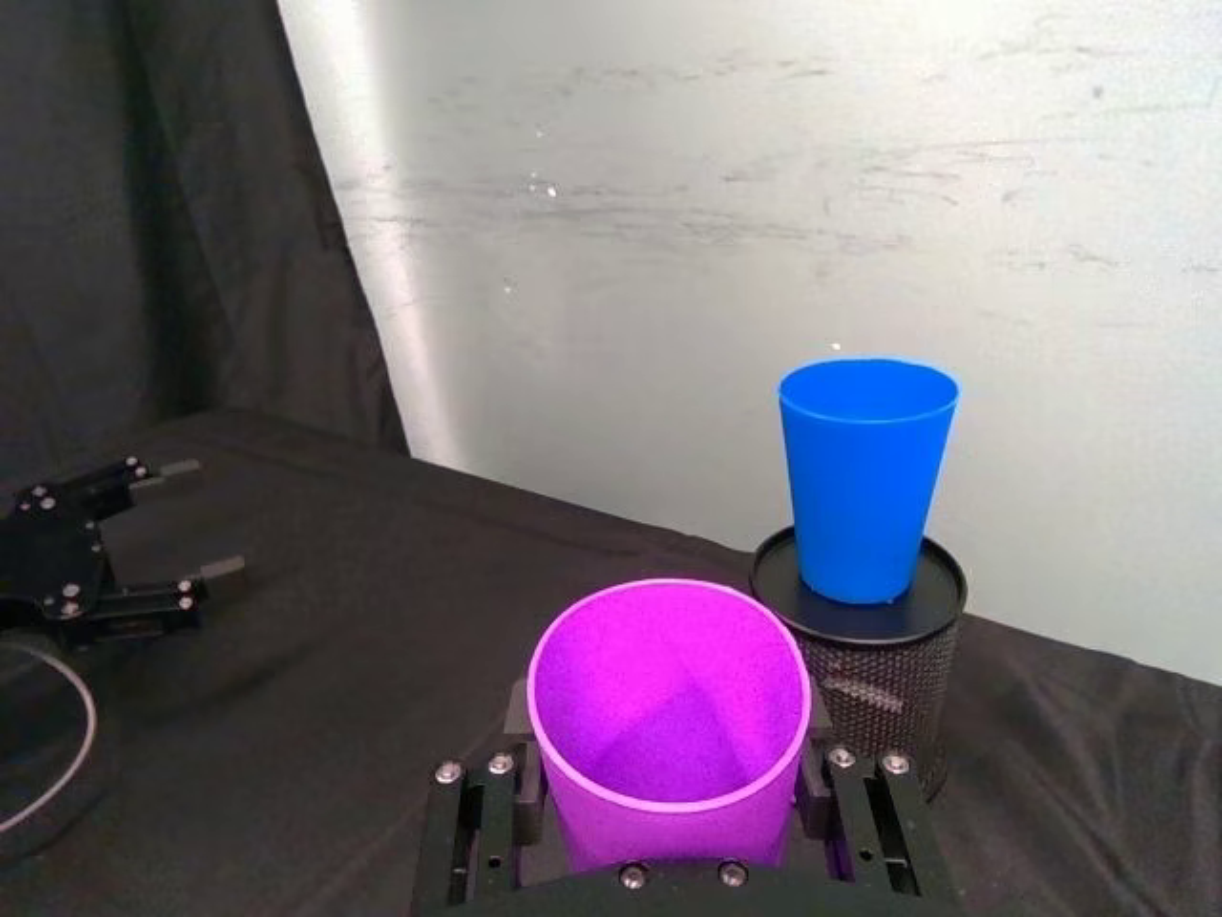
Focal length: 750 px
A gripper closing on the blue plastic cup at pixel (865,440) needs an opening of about 2.0 inches.
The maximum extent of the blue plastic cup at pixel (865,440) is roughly 3.8 inches.
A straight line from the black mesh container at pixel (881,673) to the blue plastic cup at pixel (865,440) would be 3.5 inches long.
